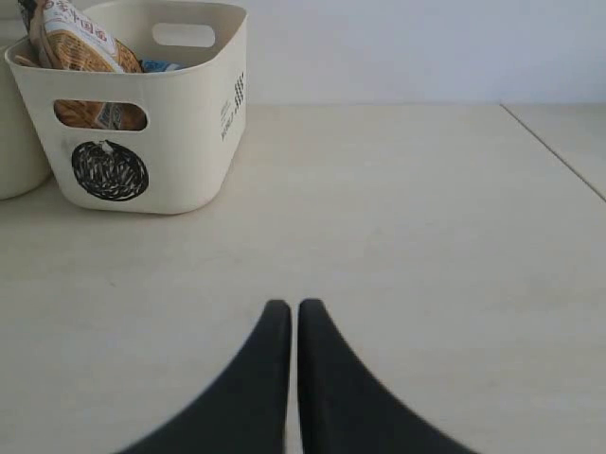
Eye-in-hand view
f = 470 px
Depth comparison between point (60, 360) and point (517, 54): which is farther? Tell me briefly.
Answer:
The more distant is point (517, 54).
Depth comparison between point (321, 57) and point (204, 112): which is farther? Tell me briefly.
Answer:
The more distant is point (321, 57).
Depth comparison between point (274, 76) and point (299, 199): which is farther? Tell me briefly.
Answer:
The more distant is point (274, 76).
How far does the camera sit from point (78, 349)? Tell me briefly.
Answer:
Roughly 32.2cm.
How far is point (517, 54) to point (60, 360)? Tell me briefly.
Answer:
Approximately 65.1cm.
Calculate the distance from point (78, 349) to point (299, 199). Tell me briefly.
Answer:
24.2cm
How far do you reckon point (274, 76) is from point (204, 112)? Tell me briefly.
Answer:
About 27.6cm, straight-line.
